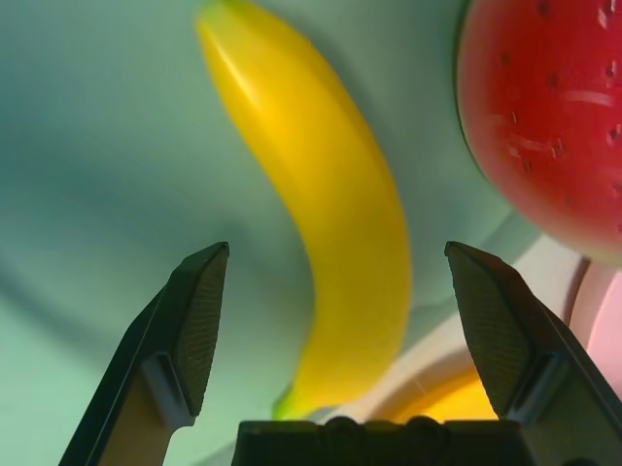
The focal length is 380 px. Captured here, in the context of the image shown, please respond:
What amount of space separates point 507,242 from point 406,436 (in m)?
0.129

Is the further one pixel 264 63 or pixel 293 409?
pixel 293 409

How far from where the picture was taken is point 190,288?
9.4 cm

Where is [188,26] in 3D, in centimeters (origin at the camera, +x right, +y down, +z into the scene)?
(-3.3, -5.7, 10.5)

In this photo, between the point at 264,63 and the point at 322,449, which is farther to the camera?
the point at 264,63

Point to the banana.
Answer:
[334, 223]

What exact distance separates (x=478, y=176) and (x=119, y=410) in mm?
144

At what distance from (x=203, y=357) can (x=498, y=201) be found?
0.132 m

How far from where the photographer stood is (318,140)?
0.116m

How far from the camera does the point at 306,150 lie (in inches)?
4.58

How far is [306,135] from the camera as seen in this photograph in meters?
0.115

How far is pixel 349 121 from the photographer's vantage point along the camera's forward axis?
11.7 cm

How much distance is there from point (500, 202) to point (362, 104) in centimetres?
7.8

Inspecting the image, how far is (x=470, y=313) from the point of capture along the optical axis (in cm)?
10.8

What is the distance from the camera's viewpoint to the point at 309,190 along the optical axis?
0.121 m

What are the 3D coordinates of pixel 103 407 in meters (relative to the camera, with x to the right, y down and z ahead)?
(-0.036, 0.031, 0.067)

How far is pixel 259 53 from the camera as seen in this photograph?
105 millimetres

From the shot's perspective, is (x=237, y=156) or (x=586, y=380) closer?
(x=586, y=380)
